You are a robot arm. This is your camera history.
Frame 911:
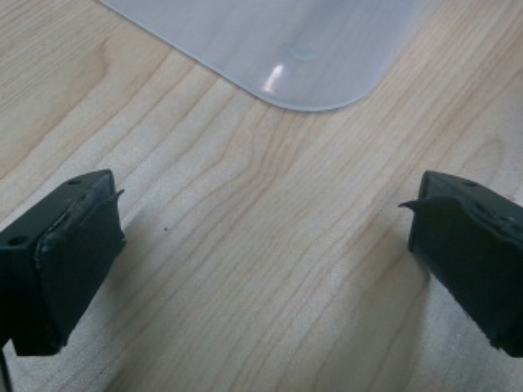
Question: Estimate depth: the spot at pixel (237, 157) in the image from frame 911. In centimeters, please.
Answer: 11.1

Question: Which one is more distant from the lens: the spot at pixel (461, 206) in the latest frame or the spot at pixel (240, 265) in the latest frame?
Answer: spot at pixel (240, 265) in the latest frame

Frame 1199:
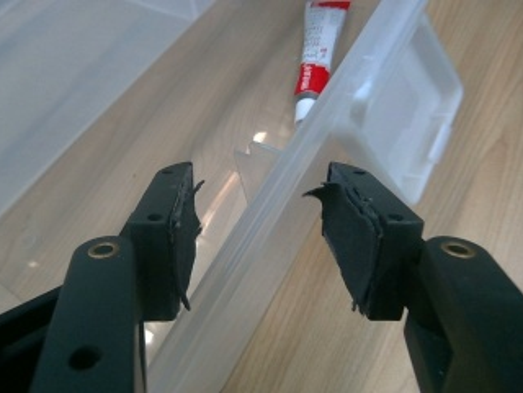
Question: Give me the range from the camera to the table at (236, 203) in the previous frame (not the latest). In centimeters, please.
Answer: 10.5

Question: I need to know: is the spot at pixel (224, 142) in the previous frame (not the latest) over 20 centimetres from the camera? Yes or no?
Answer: No

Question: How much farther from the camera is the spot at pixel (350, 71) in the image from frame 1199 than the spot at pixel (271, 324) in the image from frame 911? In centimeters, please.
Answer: 2.6

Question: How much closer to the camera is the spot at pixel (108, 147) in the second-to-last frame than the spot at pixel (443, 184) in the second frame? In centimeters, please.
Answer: 9.5

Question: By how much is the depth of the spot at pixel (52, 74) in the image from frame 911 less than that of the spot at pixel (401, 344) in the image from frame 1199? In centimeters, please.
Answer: 4.6

